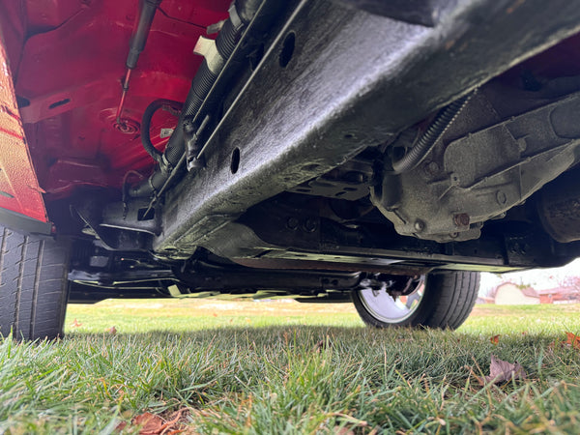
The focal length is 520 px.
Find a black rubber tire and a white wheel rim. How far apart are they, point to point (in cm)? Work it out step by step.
Black rubber tire: pixel (435, 303), depth: about 222.3 cm
White wheel rim: pixel (391, 304), depth: about 269.5 cm
Difference in the image plane: about 12.5 cm
Depth difference = 269.5 - 222.3 = 47.2 cm
Straight-line distance = sqrt(difference in the image plane^2 + depth difference^2) = sqrt(12.5^2 + 47.2^2) = 48.8 cm
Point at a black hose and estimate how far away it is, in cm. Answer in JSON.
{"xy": [430, 136], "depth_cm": 96.2}
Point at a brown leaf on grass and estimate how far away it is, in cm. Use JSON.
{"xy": [502, 371], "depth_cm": 112.2}
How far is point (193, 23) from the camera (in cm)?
113.0
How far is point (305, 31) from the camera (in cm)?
90.4
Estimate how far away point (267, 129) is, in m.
0.993
